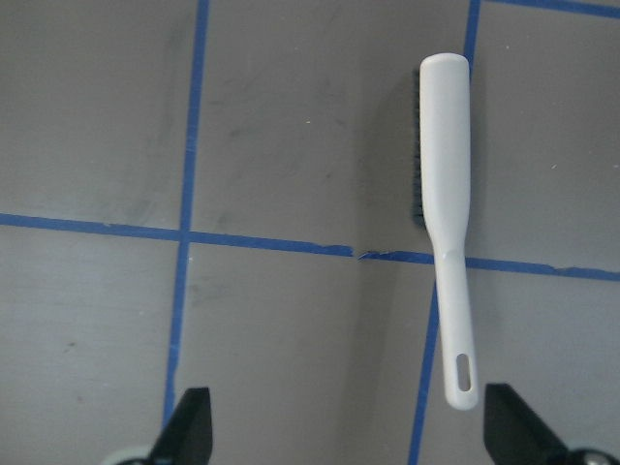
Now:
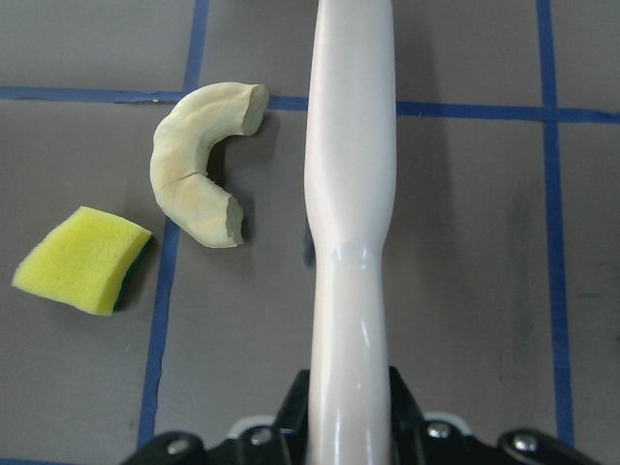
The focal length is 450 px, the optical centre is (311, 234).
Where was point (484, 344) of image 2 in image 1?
[139, 132]
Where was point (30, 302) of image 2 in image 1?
out of view
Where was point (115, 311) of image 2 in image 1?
out of view
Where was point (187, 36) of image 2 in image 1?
out of view
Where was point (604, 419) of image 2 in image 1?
[214, 185]
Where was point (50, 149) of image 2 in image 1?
out of view
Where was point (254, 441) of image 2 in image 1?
on the gripper
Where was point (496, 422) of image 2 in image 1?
[143, 184]
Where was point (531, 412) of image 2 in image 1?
[167, 178]
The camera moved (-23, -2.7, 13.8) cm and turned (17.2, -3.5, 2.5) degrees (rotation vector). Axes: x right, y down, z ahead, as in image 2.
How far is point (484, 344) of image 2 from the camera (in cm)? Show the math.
Same point in image 1: (139, 132)
Lens distortion: small
With the camera's turn undone = (139, 132) rotated by (-17.2, 3.5, -2.5) degrees = (172, 276)
Parallax in x = 172 - 484 = -312 px
Pixels from centre = 172 - 311 = -139 px
Depth = (focal length * move right - pixels from centre * move ahead) / parallax = (450 * (-23) - (-139) * 13.8) / (-312) = (-10350 - (-1918.2)) / (-312) = -8431.8 / (-312) = 27.0 cm
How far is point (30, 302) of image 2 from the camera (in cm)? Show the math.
Same point in image 1: out of view, so can't triangulate
Estimated depth ≈ 28.1 cm
